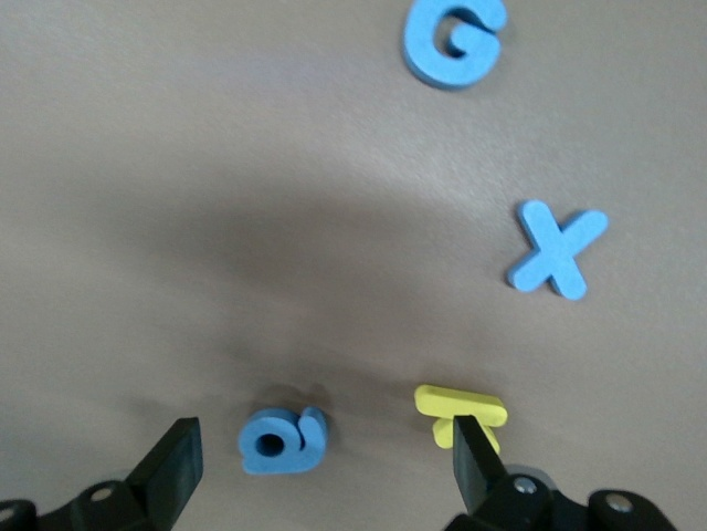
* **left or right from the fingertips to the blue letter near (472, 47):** right
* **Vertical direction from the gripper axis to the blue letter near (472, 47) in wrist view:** up
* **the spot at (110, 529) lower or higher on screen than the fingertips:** lower
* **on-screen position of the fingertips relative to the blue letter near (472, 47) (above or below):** below
